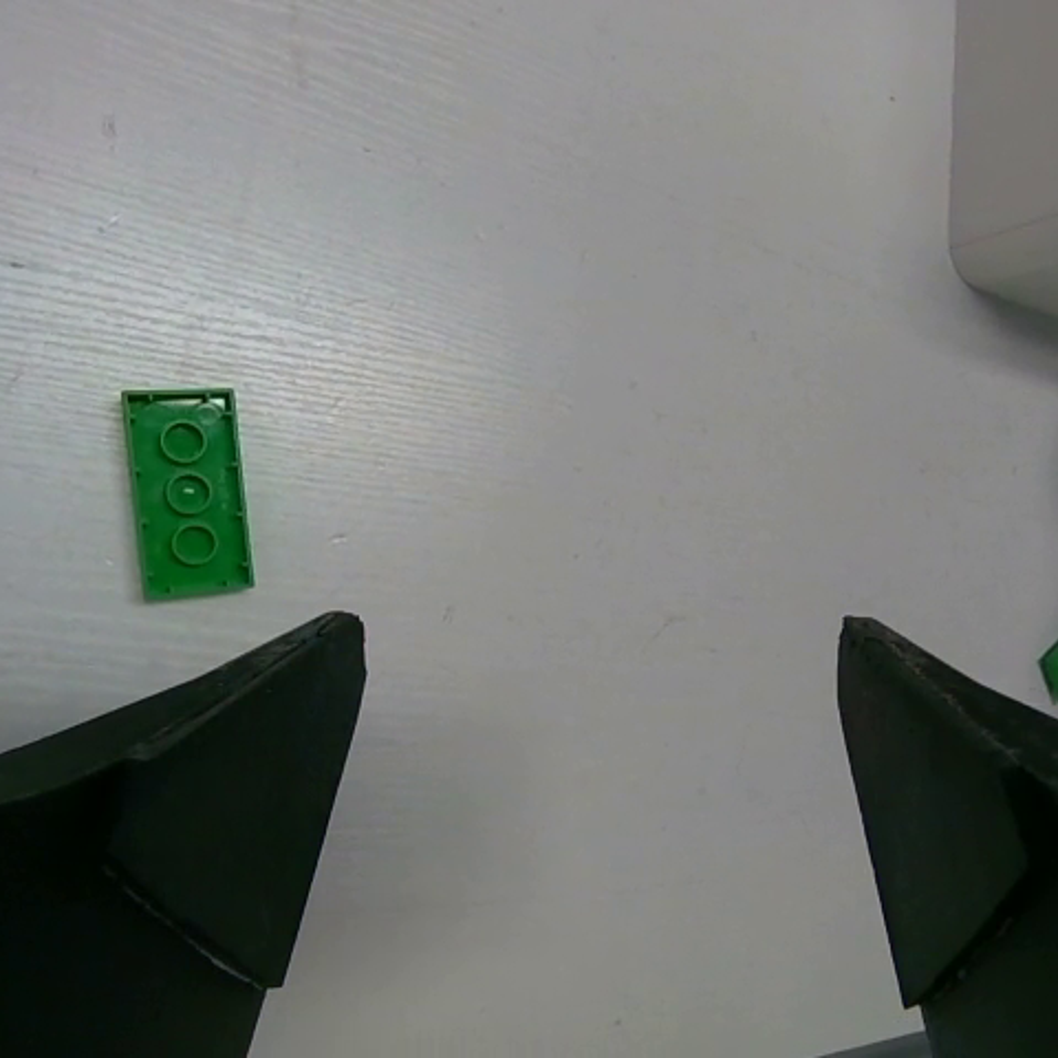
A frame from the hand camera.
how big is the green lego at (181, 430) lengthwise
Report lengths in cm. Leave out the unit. 6.5
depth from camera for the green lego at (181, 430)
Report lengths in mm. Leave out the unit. 270
